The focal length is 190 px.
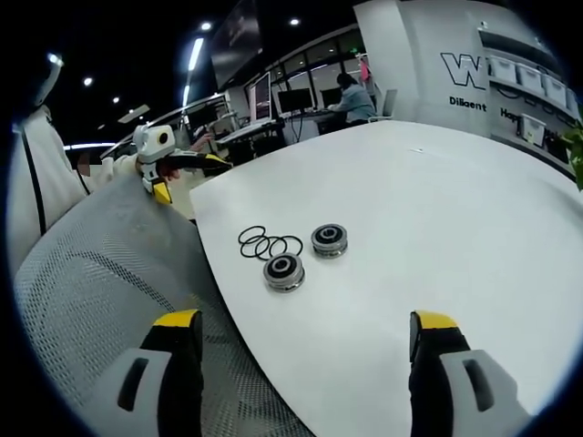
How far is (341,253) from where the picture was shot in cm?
21.6

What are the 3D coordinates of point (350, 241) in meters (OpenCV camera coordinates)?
(0.061, 0.022, 0.229)

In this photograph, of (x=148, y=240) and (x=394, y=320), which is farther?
(x=148, y=240)

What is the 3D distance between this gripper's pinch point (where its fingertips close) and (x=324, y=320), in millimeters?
41

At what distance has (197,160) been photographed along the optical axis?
0.35 meters

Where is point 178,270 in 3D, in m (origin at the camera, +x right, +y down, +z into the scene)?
(-0.163, 0.063, 0.215)

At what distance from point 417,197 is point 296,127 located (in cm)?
223.0

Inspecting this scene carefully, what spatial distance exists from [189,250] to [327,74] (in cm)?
424.4

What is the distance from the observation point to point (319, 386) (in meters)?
0.10

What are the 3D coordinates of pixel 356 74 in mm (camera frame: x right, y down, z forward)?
(1025, -2711, 2615)

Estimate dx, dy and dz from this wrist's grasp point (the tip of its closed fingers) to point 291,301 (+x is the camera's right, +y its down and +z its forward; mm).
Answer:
(-13, 15, 52)

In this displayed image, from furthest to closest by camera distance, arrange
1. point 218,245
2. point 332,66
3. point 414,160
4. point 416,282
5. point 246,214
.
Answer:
1. point 332,66
2. point 414,160
3. point 246,214
4. point 218,245
5. point 416,282

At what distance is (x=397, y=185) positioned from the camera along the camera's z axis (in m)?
0.32

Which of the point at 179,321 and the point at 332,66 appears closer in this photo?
the point at 179,321

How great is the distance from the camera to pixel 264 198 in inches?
15.03

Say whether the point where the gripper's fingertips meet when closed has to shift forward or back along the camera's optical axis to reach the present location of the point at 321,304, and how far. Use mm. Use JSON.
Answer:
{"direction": "forward", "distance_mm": 43}

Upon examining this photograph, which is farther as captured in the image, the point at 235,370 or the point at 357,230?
the point at 357,230

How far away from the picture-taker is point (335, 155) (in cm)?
52.1

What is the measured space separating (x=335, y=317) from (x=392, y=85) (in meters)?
2.56

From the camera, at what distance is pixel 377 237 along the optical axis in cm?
22.4

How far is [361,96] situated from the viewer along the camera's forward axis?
5.640ft

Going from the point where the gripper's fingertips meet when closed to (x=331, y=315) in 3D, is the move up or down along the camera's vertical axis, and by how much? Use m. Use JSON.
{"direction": "down", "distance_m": 0.020}

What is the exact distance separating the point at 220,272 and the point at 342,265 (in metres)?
0.15

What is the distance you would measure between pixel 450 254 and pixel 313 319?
0.17 meters

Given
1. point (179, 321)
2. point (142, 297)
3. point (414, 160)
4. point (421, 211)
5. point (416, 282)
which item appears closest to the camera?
point (179, 321)

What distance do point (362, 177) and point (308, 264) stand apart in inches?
9.41

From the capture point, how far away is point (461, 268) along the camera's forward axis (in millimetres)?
150
